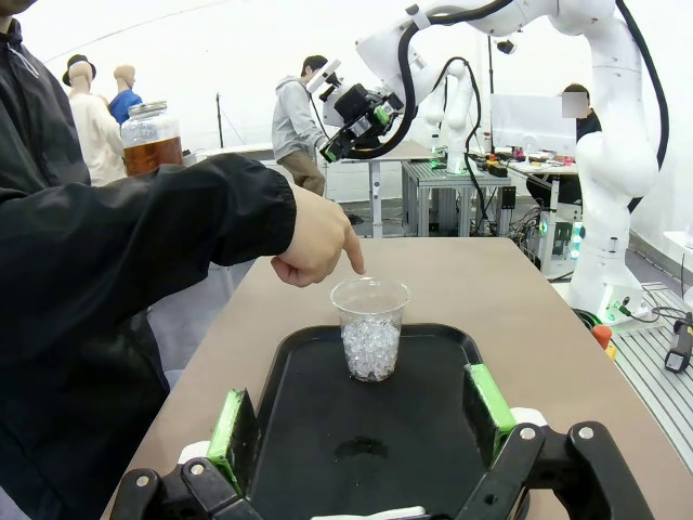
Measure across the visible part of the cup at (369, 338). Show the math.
Physical size ≈ 12.5 cm
Endpoints: (369, 277), (369, 380)
Size in pixels = 380 − 277 = 103 px
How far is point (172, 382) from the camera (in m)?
1.407
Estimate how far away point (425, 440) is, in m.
0.376
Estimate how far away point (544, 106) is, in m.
2.037
